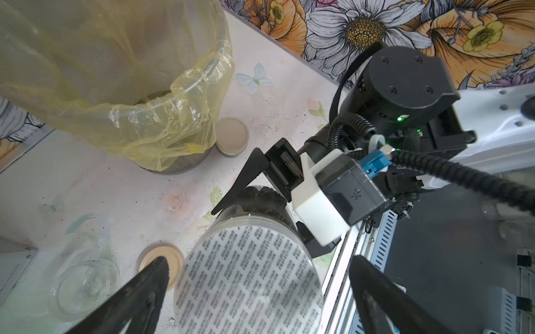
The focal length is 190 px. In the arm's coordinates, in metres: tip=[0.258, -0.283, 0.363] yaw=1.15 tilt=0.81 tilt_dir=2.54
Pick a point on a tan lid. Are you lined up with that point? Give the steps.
Tan lid: pixel (231, 129)
Going straight down, the gripper lands at: (261, 266)
Gap right in the picture ≈ -0.017 m
Gap up in the picture ≈ 0.219 m
Picture right, in the arm's axes = (cos(yaw), sin(yaw)) = (cos(1.15), sin(1.15)) = (0.408, 0.913)
Picture up, in the arm's axes = (-sin(yaw), cos(yaw)) = (-0.913, 0.408)
Move = gap right · picture right + gap up · picture up = -0.017 · (0.408, 0.913) + 0.219 · (-0.913, 0.408) = (-0.207, 0.074) m
New position = tip + move = (0.258, -0.283) + (-0.207, 0.074) = (0.051, -0.209) m
Length of the move = √((-0.207)² + 0.074²) = 0.220 m
Lined up (within 0.02 m)? 0.220 ≥ 0.02, so no
